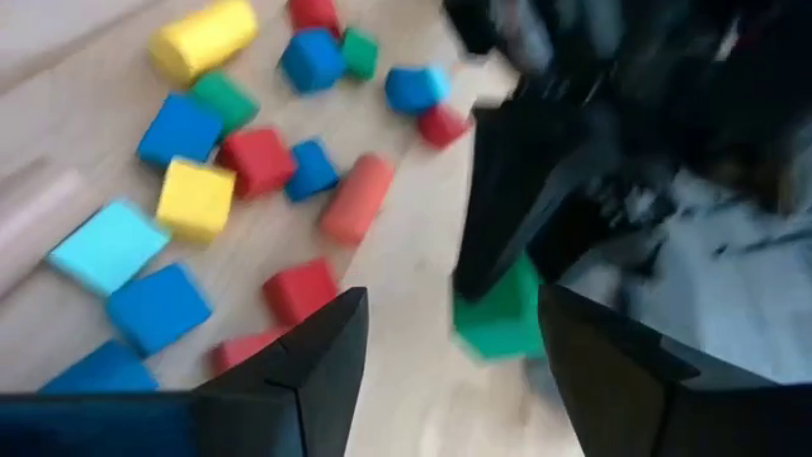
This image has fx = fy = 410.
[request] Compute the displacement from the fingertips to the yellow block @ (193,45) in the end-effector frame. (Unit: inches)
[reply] left by 5.1 inches, then up by 2.8 inches, then forward by 5.9 inches
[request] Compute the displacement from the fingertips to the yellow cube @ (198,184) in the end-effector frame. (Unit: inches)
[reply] left by 4.5 inches, then up by 0.2 inches, then forward by 3.9 inches
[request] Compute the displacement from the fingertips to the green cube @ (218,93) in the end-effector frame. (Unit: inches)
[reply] left by 4.7 inches, then up by 1.8 inches, then forward by 5.8 inches
